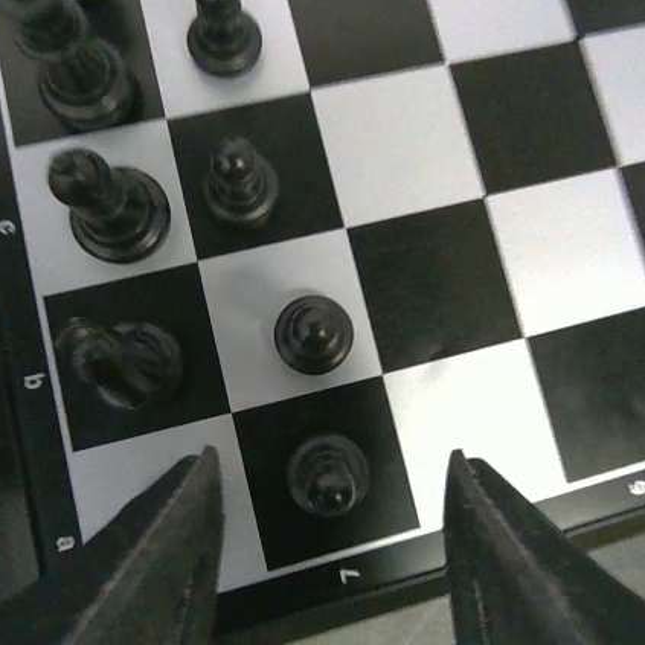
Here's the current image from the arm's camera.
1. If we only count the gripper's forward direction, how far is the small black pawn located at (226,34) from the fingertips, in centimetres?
approx. 5.7 cm
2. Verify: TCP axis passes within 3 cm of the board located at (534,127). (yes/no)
no
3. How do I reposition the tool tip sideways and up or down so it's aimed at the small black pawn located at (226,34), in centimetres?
left 2.3 cm, up 6.5 cm
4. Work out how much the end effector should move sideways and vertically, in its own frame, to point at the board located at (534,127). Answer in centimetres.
right 4.4 cm, up 4.5 cm
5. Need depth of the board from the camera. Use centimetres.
approx. 13.4 cm
